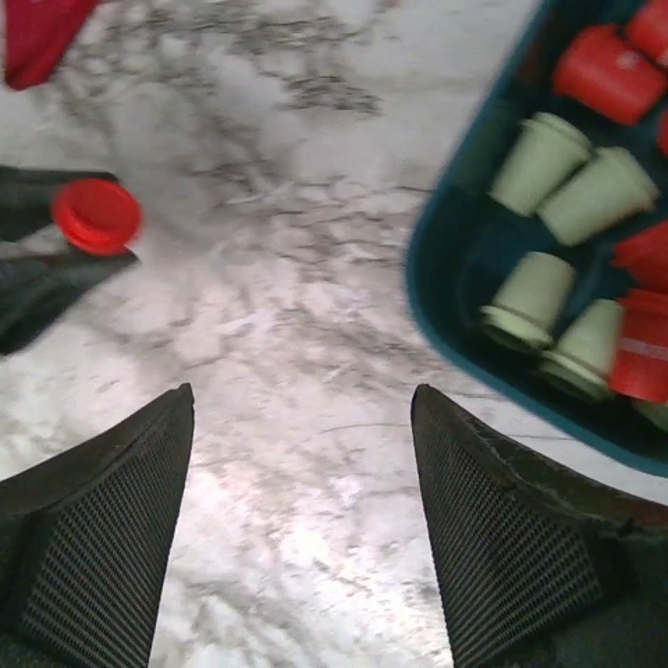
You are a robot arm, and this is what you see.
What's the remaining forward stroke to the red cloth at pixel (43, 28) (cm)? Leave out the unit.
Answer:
38.1
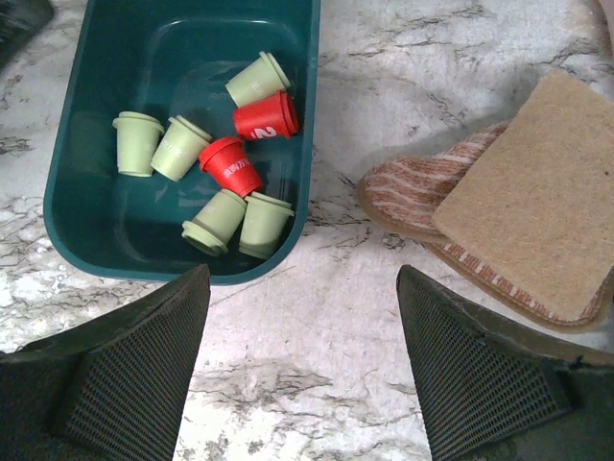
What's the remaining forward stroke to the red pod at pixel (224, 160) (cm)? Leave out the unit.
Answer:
12.9
